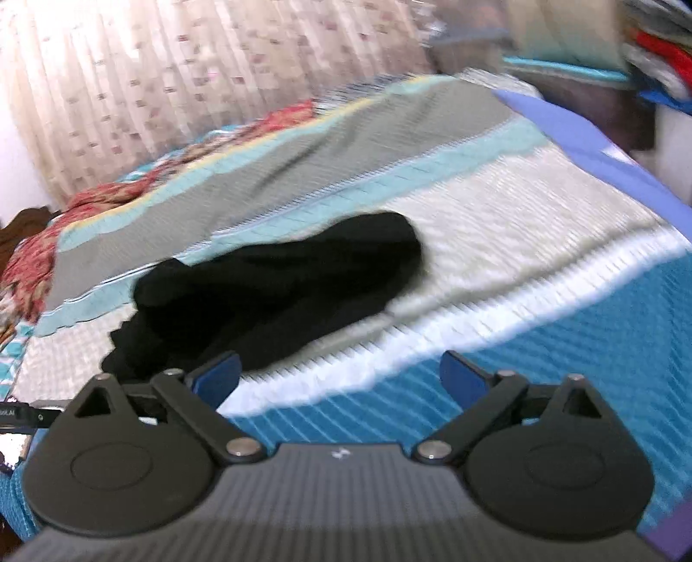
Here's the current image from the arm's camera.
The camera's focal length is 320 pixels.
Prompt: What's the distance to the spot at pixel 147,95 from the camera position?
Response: approximately 100.3 centimetres

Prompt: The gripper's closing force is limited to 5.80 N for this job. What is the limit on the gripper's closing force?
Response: 5.80 N

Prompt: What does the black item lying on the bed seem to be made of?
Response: It seems to be made of soft fabric.

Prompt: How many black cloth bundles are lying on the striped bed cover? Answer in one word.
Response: One

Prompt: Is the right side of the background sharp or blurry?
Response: The right side of the background looks blurry.

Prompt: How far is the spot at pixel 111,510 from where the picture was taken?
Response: approximately 3.2 centimetres

